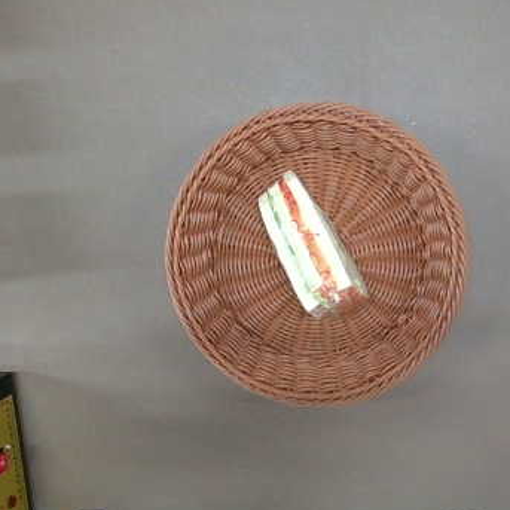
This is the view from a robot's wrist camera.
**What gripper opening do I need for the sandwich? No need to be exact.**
57 millimetres

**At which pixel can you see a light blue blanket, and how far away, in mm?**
No light blue blanket in view

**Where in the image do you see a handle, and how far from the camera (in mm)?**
No handle in view

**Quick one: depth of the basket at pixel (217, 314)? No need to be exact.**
604 millimetres

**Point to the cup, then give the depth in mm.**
No cup visible

